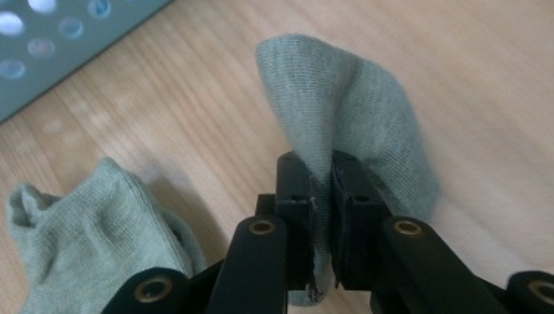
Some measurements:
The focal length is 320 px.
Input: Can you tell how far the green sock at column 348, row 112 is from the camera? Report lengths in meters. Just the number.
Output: 0.115
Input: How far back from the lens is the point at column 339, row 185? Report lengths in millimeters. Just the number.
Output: 86
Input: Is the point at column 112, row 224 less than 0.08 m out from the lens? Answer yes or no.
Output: No
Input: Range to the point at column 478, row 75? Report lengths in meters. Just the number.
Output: 0.143
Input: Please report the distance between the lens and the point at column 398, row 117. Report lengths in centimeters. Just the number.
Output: 11.2
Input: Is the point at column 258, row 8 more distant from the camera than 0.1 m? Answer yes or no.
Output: Yes
